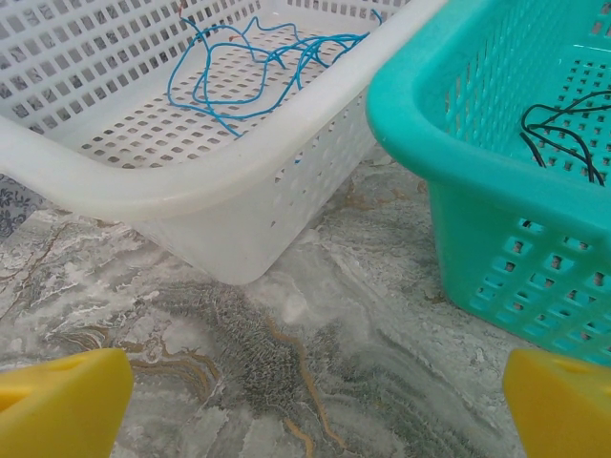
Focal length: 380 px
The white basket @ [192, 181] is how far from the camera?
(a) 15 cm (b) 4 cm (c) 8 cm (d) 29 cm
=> (c) 8 cm
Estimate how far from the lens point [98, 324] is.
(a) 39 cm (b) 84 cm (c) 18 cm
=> (c) 18 cm
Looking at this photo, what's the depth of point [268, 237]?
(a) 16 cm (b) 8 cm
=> (a) 16 cm
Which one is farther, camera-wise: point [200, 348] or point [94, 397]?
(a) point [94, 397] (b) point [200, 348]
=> (b) point [200, 348]
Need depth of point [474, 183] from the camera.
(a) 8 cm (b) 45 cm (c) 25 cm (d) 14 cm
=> (a) 8 cm
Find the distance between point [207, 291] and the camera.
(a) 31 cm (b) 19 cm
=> (b) 19 cm
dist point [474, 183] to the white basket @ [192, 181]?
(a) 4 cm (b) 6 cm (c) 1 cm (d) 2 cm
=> (b) 6 cm
